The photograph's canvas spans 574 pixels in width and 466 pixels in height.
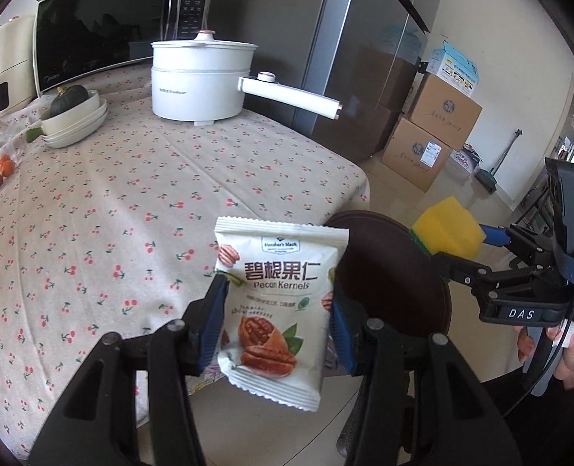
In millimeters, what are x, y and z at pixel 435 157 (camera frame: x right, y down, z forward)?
(780, -378, 972)

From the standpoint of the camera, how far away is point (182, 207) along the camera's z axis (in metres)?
0.248

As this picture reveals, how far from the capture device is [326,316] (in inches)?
3.95

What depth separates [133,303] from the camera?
0.168m

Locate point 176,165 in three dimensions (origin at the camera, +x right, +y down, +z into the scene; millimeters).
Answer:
(-162, -98, 301)

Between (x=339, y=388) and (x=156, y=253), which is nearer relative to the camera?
(x=156, y=253)

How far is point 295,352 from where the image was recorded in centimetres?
9.2

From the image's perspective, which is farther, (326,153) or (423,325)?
(326,153)

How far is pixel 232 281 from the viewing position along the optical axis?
0.117 m

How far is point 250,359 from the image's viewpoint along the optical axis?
9.2 cm

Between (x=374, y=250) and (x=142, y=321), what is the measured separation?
15.21 inches

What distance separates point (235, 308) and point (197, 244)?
128 millimetres

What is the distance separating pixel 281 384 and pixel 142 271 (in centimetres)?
17.2

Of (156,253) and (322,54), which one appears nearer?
(156,253)

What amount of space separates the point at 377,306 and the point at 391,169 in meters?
0.944

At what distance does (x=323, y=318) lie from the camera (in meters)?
0.100

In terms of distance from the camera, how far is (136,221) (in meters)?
0.219

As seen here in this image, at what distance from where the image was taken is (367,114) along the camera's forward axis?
0.751 meters

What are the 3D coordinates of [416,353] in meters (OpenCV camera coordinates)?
(0.048, 0.044, 0.066)

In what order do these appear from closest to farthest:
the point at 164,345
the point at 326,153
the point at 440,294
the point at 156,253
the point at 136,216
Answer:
1. the point at 164,345
2. the point at 156,253
3. the point at 136,216
4. the point at 440,294
5. the point at 326,153

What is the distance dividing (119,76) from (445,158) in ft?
4.505

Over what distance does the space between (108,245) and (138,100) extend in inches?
19.51

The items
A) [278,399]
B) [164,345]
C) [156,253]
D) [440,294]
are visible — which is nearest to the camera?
[164,345]
